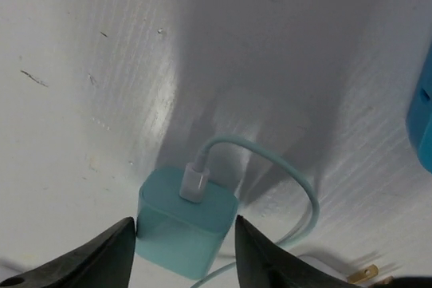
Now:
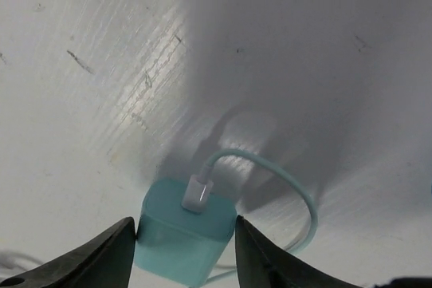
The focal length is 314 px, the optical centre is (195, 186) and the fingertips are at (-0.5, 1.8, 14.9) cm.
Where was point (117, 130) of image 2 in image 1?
[89, 134]
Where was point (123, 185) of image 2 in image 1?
[110, 186]
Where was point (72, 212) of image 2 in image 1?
[77, 220]
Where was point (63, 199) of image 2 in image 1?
[65, 209]
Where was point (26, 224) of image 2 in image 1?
[45, 238]
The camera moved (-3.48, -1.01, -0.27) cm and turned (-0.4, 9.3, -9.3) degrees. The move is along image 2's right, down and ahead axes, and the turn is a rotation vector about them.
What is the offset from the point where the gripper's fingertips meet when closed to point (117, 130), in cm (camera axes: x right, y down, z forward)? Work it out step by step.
Match in image 1: (89, 134)
Lens distortion: small
Corrected for the turn = (89, 134) rotated by (0.4, -9.3, 9.3) degrees = (39, 106)
Shift in x = 39 - 117 = -78 px
Pixels from centre = 39 - 195 = -156 px
Depth = (focal length * move right - pixels from centre * move ahead) / shift = (314 * (-3.48) - (-156) * (-0.27)) / (-78) = (-1092.72 - 42.12) / (-78) = -1134.84 / (-78) = 14.5 cm
Right of the camera = (x - centre x) * depth / focal length = (117 - 195) * 14.5 / 314 = -3.6 cm
Down from the camera = (y - centre y) * depth / focal length = (130 - 186) * 14.5 / 314 = -2.6 cm
Offset = (right, down, depth) - fingertips = (-3.6, -2.6, 14.5) - (-0.5, 1.8, 14.9) = (-3.1, -4.4, -0.4) cm
Between the fingers? no
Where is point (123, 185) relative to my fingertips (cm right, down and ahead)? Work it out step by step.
Match in image 1: (110, 186)
Lens distortion: small
Corrected for the turn = (110, 186) rotated by (0.4, -9.3, 9.3) degrees = (54, 165)
Shift in x = 54 - 123 = -69 px
Pixels from centre = 54 - 195 = -141 px
Depth = (focal length * move right - pixels from centre * move ahead) / shift = (314 * (-3.48) - (-141) * (-0.27)) / (-69) = (-1092.72 - 38.07) / (-69) = -1130.79 / (-69) = 16.4 cm
Right of the camera = (x - centre x) * depth / focal length = (123 - 195) * 16.4 / 314 = -3.8 cm
Down from the camera = (y - centre y) * depth / focal length = (185 - 186) * 16.4 / 314 = -0.1 cm
Offset = (right, down, depth) - fingertips = (-3.8, -0.1, 16.4) - (-0.5, 1.8, 14.9) = (-3.3, -1.9, 1.5) cm
Between the fingers? no
